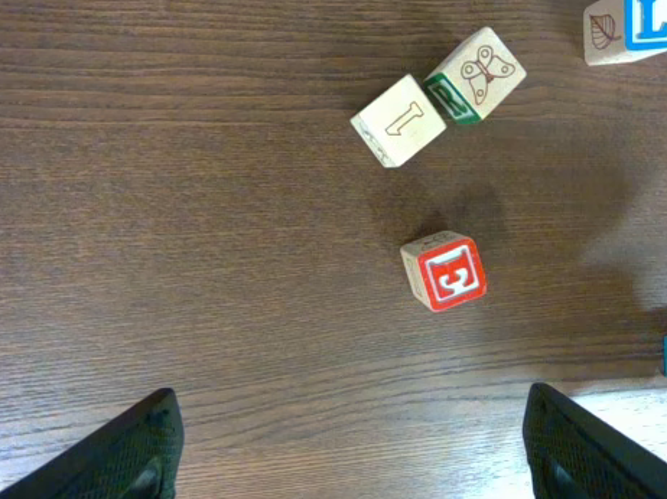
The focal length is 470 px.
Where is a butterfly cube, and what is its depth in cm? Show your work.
Position in the image: (474, 74)
Edges: (453, 52), (499, 104)
Apparent size = √((499 − 453)² + (104 − 52)²) = 69 px
Physical size ≈ 3.2 cm
Depth = focal length × physical size ÷ apparent size = 470 × 3.2 ÷ 69 = 21.8 cm
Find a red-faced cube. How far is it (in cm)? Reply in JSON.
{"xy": [443, 268], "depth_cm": 22.6}
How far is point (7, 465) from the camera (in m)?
0.235
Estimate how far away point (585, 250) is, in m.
0.271
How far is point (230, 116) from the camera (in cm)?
22.9
